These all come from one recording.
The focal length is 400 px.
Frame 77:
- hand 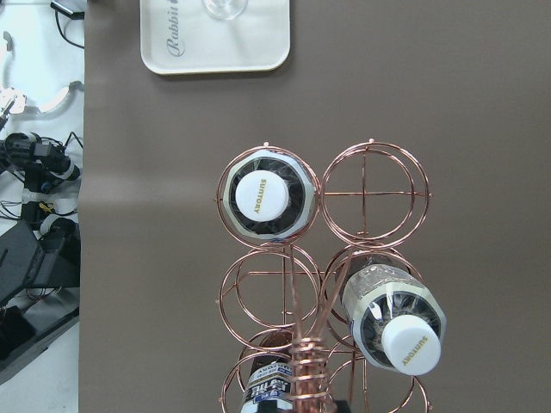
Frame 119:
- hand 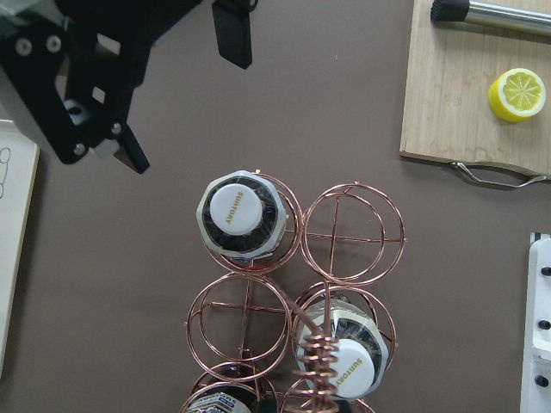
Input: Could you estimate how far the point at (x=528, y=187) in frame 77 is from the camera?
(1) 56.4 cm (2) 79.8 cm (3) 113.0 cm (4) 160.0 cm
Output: 1
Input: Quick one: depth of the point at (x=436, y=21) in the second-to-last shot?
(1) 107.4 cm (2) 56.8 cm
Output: 2
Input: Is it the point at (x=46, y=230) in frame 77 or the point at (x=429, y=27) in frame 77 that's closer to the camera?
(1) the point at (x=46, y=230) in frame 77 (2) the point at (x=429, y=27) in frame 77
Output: 2
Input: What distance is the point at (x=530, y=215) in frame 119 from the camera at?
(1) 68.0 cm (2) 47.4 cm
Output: 2
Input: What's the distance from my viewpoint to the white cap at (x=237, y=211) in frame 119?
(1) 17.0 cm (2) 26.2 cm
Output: 2
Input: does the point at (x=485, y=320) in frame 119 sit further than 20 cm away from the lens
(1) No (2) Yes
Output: 2
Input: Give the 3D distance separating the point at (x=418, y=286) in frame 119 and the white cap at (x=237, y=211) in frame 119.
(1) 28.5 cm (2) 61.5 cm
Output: 1
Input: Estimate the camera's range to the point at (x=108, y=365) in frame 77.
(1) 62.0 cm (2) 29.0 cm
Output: 1
